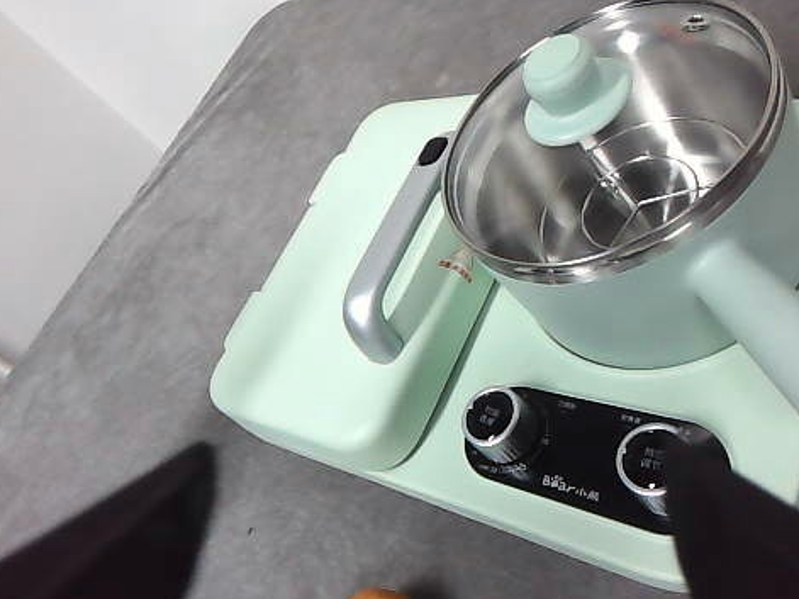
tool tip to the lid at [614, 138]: 25 cm.
